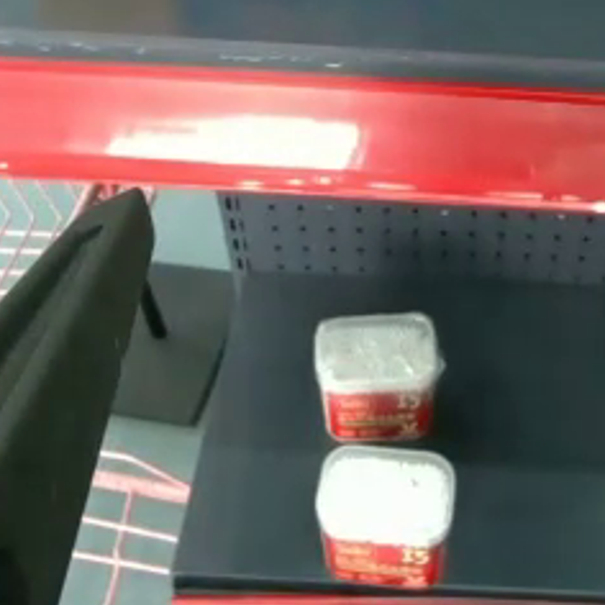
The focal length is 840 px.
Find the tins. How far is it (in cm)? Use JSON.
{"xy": [375, 380], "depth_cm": 60.1}
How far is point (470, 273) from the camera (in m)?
0.759
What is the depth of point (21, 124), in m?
0.285
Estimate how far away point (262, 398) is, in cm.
66.7
